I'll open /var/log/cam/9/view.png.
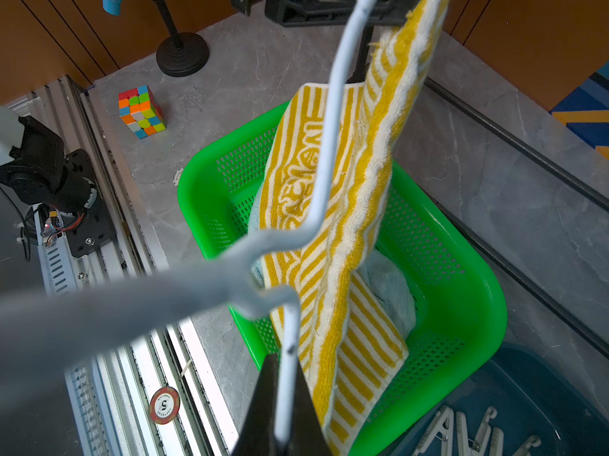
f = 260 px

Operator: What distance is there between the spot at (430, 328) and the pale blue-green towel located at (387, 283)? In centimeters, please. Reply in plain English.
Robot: My estimate is 7.3 centimetres.
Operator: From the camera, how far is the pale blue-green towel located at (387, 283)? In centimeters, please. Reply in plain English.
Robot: Maybe 36.0 centimetres.
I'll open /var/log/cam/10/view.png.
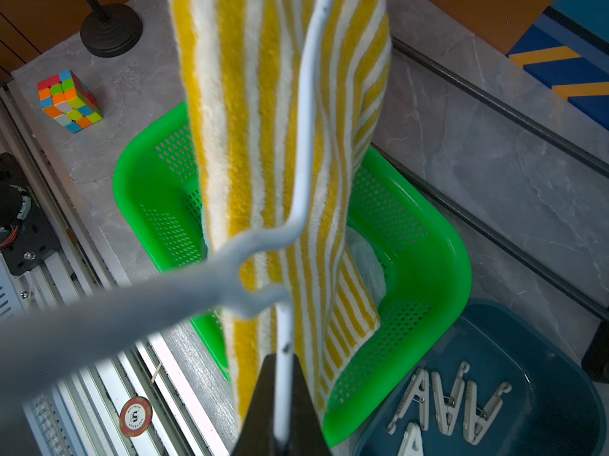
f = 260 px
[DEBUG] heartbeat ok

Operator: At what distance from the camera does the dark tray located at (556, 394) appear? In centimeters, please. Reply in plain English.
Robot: 31.3 centimetres or so.
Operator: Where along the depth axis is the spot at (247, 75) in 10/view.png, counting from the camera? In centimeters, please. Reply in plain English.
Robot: 9.2 centimetres, roughly.
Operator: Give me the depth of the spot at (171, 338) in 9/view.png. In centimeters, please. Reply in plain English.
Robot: Somewhere near 36.9 centimetres.
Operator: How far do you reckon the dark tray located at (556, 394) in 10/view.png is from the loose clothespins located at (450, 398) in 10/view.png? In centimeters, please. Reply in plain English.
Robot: Around 10.6 centimetres.
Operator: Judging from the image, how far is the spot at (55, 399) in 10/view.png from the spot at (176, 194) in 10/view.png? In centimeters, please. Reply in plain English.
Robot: Straight line: 29.3 centimetres.
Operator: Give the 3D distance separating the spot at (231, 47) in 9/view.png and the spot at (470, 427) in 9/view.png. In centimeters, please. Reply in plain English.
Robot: Straight line: 73.7 centimetres.
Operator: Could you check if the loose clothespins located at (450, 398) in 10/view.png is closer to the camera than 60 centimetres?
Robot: yes
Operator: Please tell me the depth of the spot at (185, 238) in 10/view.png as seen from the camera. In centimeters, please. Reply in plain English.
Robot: It's about 34.2 centimetres away.
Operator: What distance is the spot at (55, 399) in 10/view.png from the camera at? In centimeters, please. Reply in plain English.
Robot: Somewhere near 30.8 centimetres.
